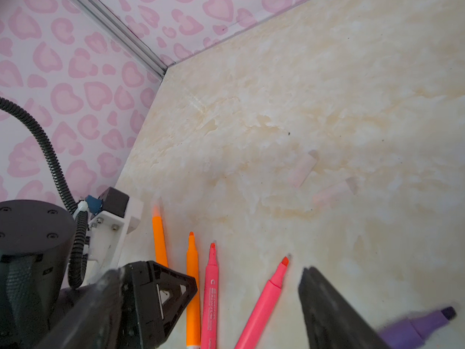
Is the orange pen seen at (192, 254) at a distance of less than 16 centimetres from the tips of the gripper fingers?
=> nope
hmm, the pink-red marker pen seen at (261, 313)... left of my hand or right?
=> right
how far is the pink-red marker pen seen at (261, 313) off the gripper line vertically in the hand cam
=> down 15.2 centimetres
remaining fingertip advance to the pink-red marker pen seen at (261, 313)?
=> 7.8 centimetres
